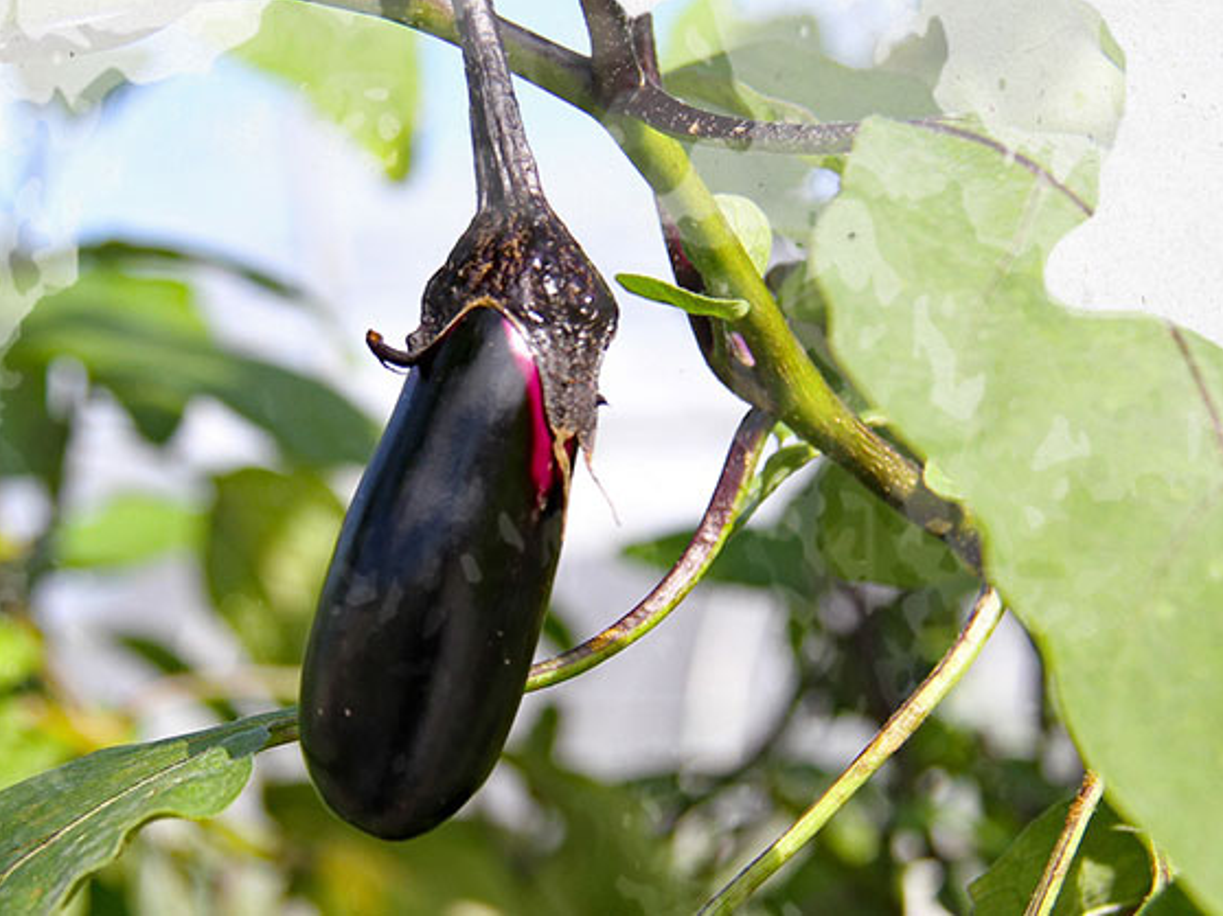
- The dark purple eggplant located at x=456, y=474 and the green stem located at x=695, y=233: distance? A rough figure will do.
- approximately 8 cm
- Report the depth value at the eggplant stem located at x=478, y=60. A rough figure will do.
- approximately 50 cm
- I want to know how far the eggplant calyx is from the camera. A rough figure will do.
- approximately 50 cm
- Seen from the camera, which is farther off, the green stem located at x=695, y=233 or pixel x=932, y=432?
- the green stem located at x=695, y=233
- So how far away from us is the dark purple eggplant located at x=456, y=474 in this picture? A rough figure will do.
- approximately 49 cm
